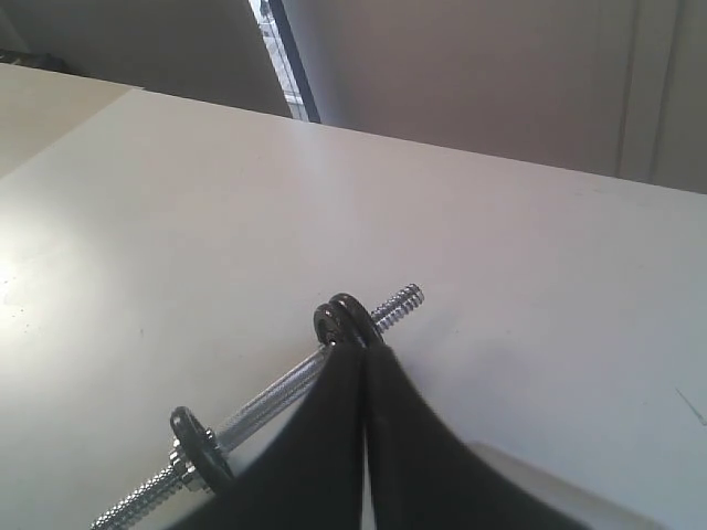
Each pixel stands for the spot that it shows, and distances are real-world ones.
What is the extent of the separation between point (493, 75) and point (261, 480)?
1428mm

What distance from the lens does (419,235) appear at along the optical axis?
68.8cm

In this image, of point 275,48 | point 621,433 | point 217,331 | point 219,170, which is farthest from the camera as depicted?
point 275,48

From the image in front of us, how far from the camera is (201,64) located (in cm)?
207.1

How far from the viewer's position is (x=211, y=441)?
0.479m

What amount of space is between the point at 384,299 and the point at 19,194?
31.46 inches

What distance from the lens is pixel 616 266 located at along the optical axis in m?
0.578

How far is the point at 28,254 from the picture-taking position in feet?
2.903

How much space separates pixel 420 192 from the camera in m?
0.747

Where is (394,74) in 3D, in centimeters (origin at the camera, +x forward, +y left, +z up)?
(157.0, -12.1, 48.7)

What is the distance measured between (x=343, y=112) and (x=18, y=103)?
0.925 meters

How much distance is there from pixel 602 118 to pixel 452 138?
1.428 feet

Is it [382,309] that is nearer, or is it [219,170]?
[382,309]

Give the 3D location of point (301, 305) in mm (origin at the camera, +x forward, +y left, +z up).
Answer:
(654, 62, -74)

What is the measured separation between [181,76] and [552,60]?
59.81 inches

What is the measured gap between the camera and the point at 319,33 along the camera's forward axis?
1636 millimetres

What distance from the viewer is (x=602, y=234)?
0.614 metres

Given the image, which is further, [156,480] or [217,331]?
[217,331]

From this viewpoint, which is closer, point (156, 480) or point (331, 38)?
point (156, 480)

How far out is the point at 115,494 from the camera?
53.9 cm

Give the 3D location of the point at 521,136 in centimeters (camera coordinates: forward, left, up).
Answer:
(145.0, -44.9, 28.5)

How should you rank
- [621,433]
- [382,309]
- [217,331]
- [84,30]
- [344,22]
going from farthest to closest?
[84,30] → [344,22] → [217,331] → [382,309] → [621,433]

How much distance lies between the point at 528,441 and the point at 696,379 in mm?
155
